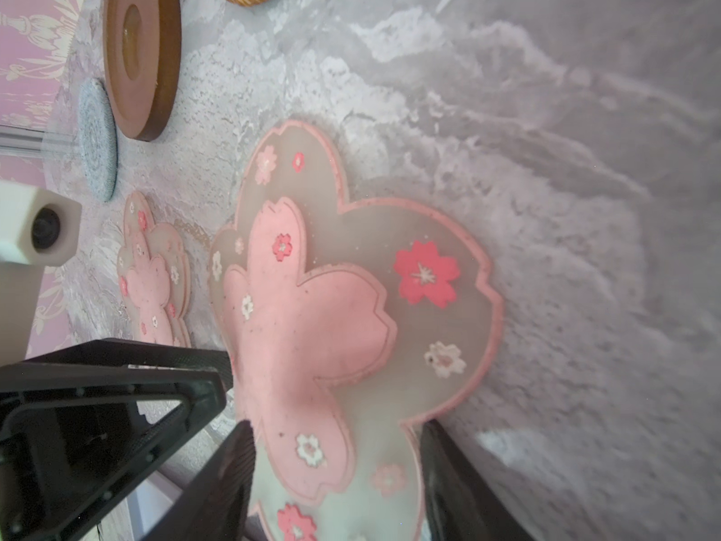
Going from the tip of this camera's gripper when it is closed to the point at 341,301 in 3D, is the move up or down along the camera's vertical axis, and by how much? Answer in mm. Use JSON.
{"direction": "up", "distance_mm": 39}

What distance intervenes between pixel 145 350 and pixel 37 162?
0.687m

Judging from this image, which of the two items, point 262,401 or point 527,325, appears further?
point 262,401

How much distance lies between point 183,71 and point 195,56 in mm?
17

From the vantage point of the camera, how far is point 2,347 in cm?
12.4

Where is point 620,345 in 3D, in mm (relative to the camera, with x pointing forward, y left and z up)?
(70, -54, -15)

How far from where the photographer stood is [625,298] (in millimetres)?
68

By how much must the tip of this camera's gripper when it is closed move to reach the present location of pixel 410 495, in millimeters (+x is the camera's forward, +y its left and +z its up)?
(5, -25, -18)

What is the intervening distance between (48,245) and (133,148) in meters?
0.131

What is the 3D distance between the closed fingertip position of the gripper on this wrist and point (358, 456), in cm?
1.8

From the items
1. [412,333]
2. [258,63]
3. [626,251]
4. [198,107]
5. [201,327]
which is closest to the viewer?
[626,251]

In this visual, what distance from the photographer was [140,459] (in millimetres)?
111

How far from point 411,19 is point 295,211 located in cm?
6.6

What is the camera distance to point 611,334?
0.230ft

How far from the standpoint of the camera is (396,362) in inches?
3.83

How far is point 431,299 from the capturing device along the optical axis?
91 millimetres

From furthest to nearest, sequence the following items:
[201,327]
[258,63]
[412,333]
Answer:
[201,327] → [258,63] → [412,333]

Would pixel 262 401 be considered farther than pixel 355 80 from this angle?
Yes

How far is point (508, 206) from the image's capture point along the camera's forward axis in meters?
0.078

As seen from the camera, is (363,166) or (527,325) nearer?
(527,325)

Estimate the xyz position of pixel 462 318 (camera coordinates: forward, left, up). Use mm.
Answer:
(88, -28, -12)

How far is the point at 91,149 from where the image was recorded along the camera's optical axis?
27.6cm

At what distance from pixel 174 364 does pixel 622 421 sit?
178 millimetres

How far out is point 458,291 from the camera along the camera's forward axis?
0.088m

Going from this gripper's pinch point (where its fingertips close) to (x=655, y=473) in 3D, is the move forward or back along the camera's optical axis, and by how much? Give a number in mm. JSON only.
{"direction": "back", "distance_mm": 25}

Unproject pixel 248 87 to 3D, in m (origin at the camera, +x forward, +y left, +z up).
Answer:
(0.132, 0.051, 0.077)
